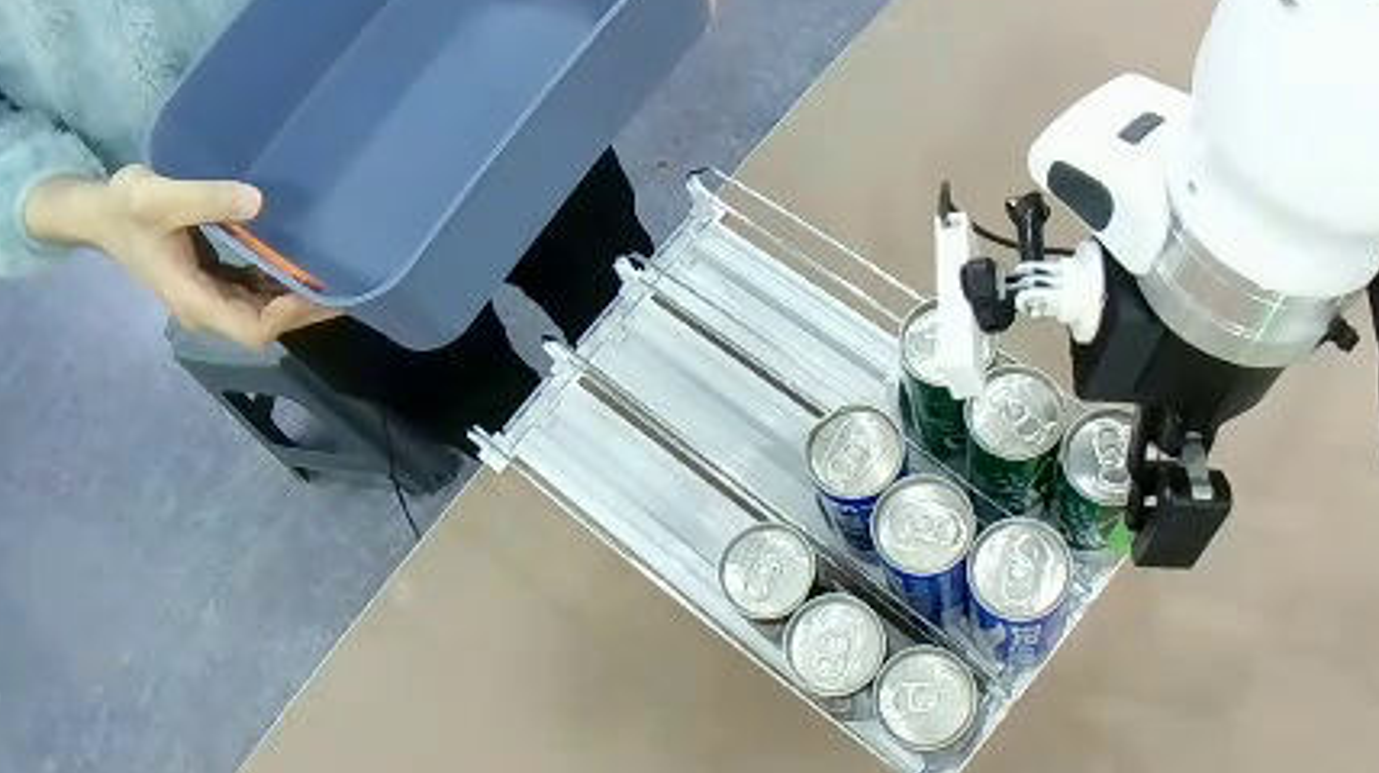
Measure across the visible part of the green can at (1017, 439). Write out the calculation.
Real size: about 4.6 cm
Edge pixels: (968, 426), (1055, 450)
Size in pixels = sqrt((1055 - 968)^2 + (450 - 426)^2) = 90 px
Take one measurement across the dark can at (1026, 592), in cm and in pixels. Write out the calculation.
Real size: about 4.8 cm
Edge pixels: (971, 592), (1068, 592)
Size in pixels = 1068 - 971 = 97 px
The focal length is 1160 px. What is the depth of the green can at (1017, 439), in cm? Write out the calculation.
Distance = focal length * real size / size in pixels = 1160 * 4.6 / 90 = 59.3 cm
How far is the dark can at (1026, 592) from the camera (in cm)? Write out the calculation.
Distance = focal length * real size / size in pixels = 1160 * 4.8 / 97 = 57.4 cm
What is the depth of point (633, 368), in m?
0.773
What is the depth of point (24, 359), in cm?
210.3
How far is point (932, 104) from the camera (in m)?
0.781
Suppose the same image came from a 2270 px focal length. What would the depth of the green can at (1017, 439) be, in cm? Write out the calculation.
Distance = focal length * real size / size in pixels = 2270 * 4.6 / 90 = 116.0 cm
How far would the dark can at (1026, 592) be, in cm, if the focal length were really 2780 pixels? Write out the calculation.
Distance = focal length * real size / size in pixels = 2780 * 4.8 / 97 = 137.6 cm
